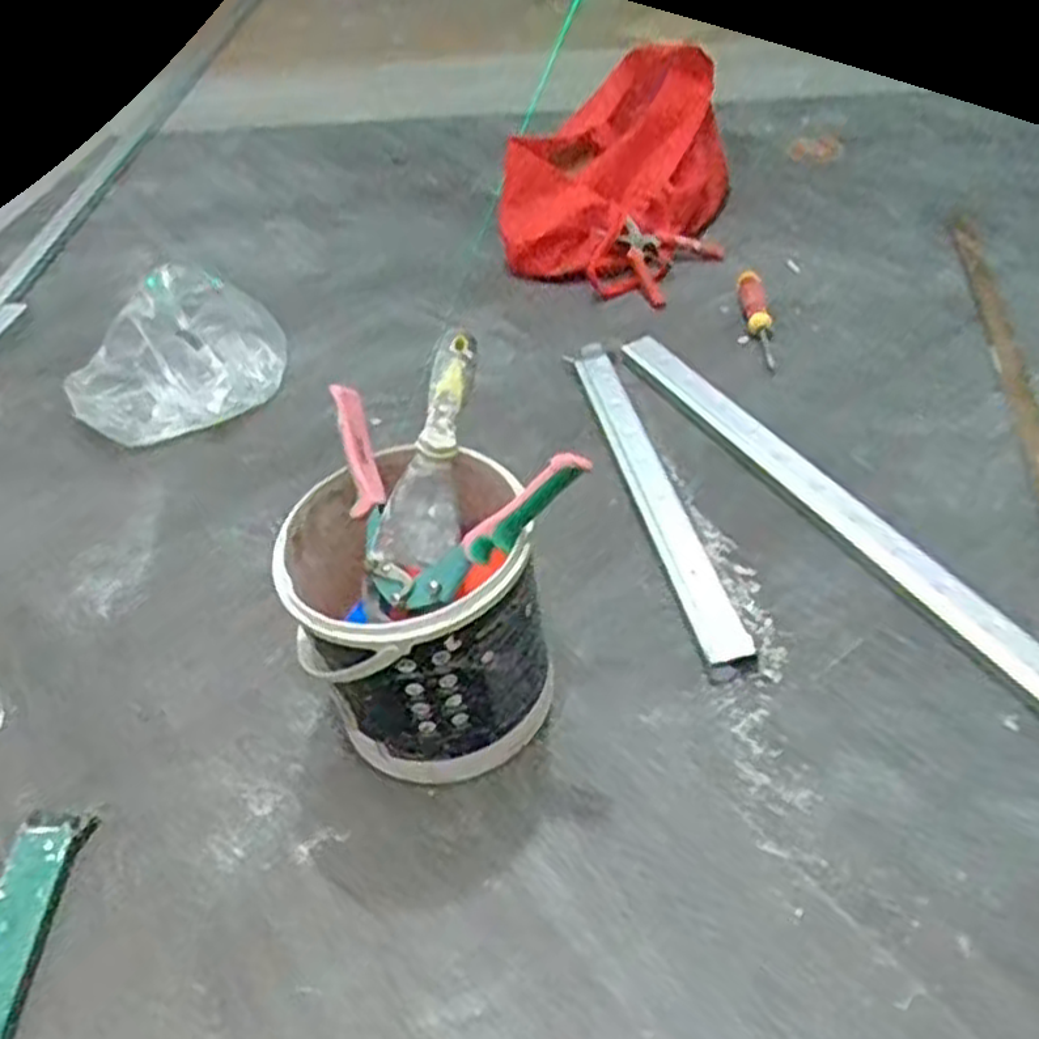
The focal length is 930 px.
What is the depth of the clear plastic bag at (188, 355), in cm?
108.8
